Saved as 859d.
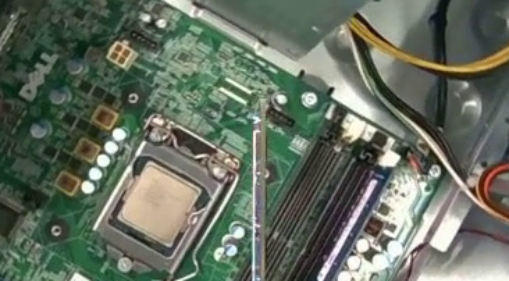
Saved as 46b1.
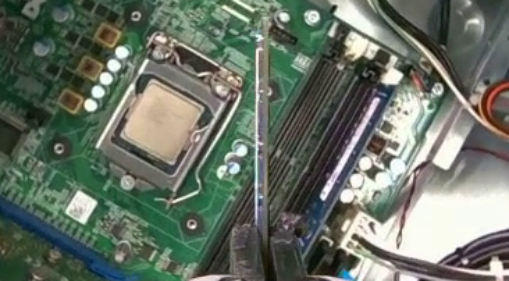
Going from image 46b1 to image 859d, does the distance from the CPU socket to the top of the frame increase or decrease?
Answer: Increase.
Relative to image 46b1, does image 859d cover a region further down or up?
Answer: Up.
